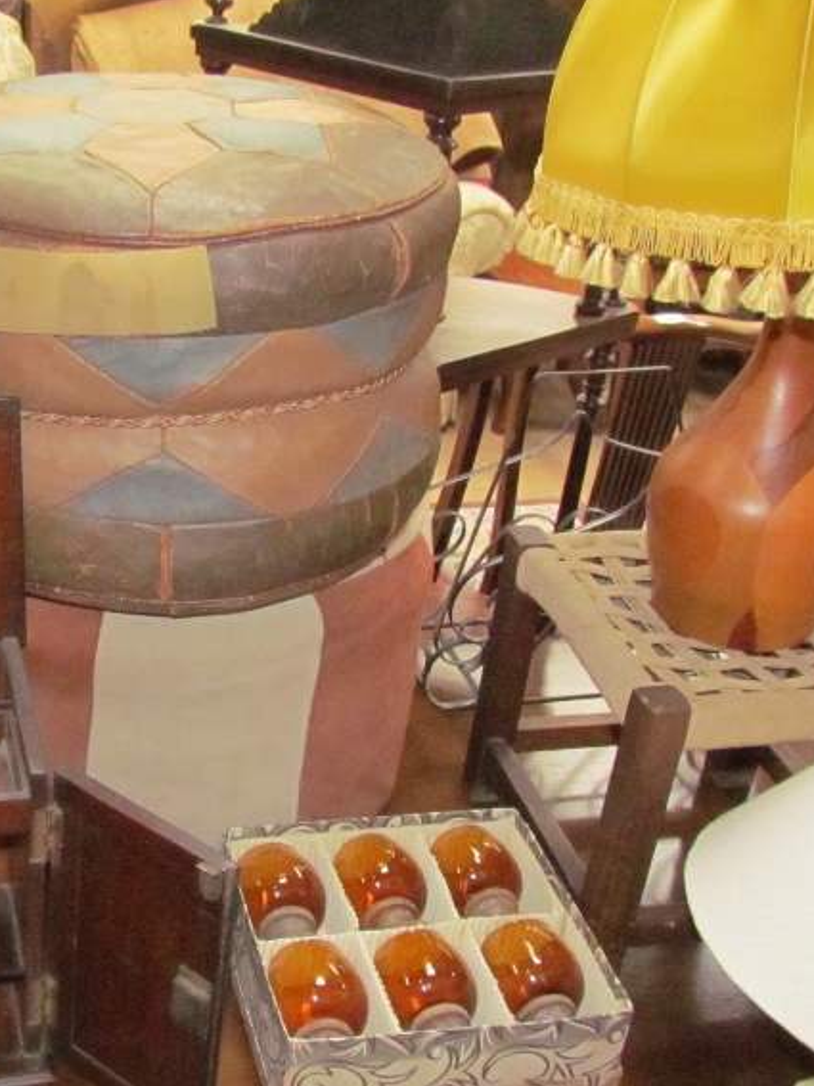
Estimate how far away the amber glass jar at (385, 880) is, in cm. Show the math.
Endpoints: (377, 832), (377, 929)
Physical size ≈ 5.8 cm
Size in the image = 929 - 832 = 97 px
Focal length ≈ 1470 px
Depth = focal length × physical size / size in the image = 1470 × 5.8 / 97 = 87.9 cm
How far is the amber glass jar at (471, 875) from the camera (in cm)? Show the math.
Endpoints: (439, 870), (520, 870)
Physical size ≈ 5.0 cm
Size in the image = 520 - 439 = 81 px
Depth = focal length × physical size / size in the image = 1470 × 5.0 / 81 = 90.7 cm
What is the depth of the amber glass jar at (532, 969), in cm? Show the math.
Endpoints: (512, 920), (560, 1017)
Physical size ≈ 6.0 cm
Size in the image = √((560 - 512)² + (1017 - 920)²) = 108 px
Depth = focal length × physical size / size in the image = 1470 × 6.0 / 108 = 81.7 cm
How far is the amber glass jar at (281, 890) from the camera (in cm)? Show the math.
Endpoints: (277, 842), (277, 939)
Physical size ≈ 5.7 cm
Size in the image = 939 - 842 = 97 px
Depth = focal length × physical size / size in the image = 1470 × 5.7 / 97 = 86.4 cm
